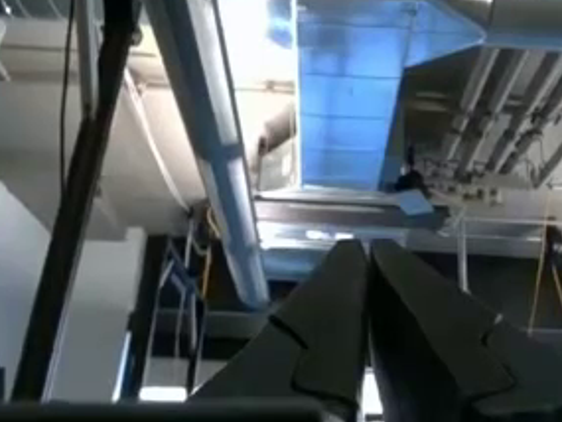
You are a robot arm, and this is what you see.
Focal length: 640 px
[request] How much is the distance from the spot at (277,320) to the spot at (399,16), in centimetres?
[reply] 224.7 centimetres
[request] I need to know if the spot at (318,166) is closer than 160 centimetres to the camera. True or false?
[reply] false
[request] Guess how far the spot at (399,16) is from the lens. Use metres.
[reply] 2.174 metres
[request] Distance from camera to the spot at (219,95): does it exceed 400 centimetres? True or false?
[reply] false
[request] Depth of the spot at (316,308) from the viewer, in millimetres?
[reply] 78 millimetres
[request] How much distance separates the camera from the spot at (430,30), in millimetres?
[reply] 2214 millimetres
